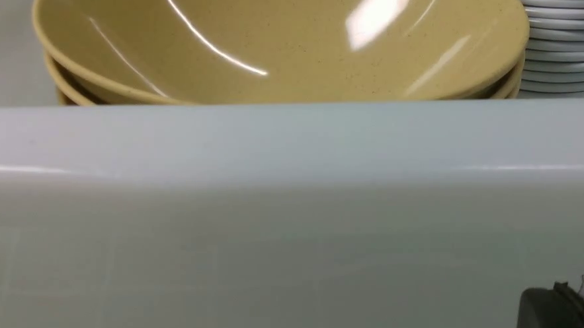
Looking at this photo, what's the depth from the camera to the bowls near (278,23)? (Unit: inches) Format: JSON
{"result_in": 15}
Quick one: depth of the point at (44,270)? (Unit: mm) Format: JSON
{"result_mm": 179}
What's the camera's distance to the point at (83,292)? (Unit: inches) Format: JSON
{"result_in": 7}
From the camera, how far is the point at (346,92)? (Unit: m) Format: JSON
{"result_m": 0.36}
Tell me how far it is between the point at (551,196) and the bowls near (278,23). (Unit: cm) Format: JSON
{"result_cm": 26}
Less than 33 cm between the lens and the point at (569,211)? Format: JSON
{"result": true}
